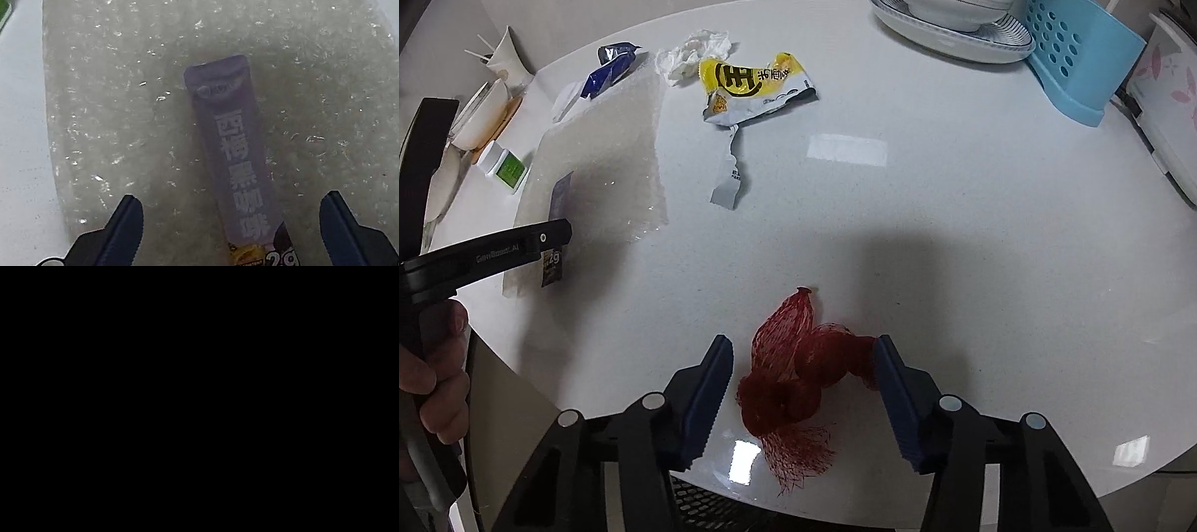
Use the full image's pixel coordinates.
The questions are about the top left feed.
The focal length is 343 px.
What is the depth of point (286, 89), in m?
0.151
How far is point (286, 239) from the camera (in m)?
0.119
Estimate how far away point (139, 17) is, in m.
0.165
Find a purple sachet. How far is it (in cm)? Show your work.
Position in the image: (244, 182)
Endpoints: (214, 194), (271, 179)
Size in the image = √((271 - 214)² + (194 - 179)²) = 59 px
Real size ≈ 2.2 cm
Depth = focal length · real size / size in the image = 343 · 2.2 / 59 = 12.8 cm
